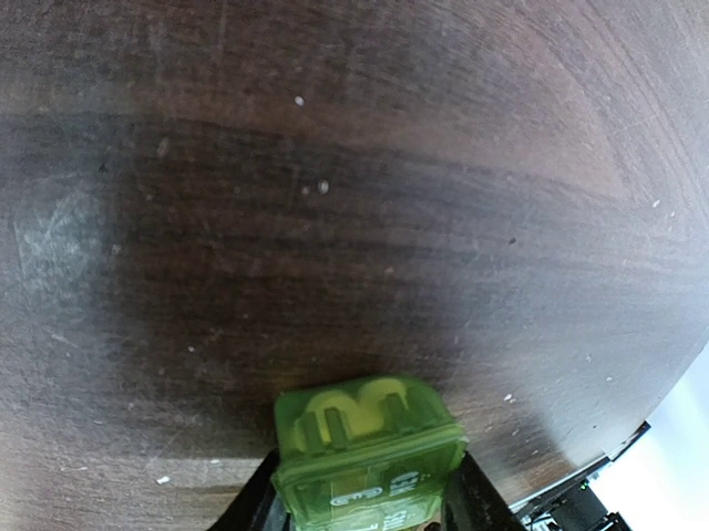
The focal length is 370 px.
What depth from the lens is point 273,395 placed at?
0.269 feet

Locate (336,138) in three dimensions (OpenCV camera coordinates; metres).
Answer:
(-0.004, -0.021, 0.055)

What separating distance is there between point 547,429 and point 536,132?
17.8 centimetres

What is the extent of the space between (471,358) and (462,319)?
0.019 m

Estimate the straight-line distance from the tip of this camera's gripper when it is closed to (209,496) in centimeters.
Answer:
5.4

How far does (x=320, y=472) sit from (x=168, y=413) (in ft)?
0.123

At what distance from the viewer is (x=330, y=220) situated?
2.47 inches

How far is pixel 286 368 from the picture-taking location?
79mm

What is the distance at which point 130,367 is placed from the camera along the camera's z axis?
0.063 m

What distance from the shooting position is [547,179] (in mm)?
76

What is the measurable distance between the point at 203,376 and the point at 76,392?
0.030 m

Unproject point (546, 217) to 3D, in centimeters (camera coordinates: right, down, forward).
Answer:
(4.4, -1.4, 8.3)

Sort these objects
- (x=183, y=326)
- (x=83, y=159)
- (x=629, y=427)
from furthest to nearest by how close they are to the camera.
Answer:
(x=629, y=427) > (x=183, y=326) > (x=83, y=159)

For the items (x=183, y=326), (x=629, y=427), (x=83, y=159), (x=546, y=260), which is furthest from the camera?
(x=629, y=427)

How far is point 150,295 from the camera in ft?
0.188

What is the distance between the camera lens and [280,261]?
0.208ft

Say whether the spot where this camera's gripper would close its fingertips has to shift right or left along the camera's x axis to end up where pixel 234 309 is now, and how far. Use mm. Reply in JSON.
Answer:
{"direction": "left", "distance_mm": 25}

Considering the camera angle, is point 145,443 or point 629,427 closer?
point 145,443

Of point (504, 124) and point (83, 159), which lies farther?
point (504, 124)

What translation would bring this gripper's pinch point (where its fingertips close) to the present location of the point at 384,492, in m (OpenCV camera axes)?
(0.004, -0.003, -0.017)

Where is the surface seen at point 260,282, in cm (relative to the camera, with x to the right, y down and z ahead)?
(-1.8, 0.1, 6.4)

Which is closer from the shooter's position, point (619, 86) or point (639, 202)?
point (619, 86)

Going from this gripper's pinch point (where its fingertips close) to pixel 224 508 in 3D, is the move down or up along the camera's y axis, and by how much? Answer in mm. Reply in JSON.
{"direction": "down", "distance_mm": 28}

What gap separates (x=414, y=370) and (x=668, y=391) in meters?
0.509

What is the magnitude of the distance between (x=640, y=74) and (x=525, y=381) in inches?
4.35

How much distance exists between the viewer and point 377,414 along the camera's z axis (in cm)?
7.8

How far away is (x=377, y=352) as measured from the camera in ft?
0.283
